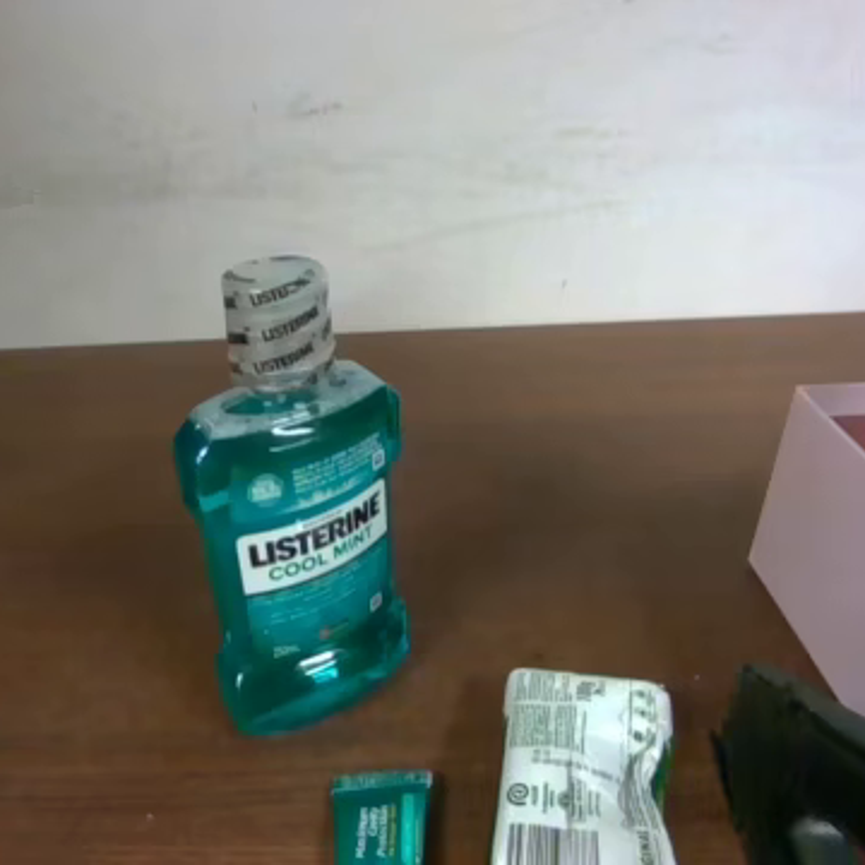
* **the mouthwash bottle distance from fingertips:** 146 millimetres
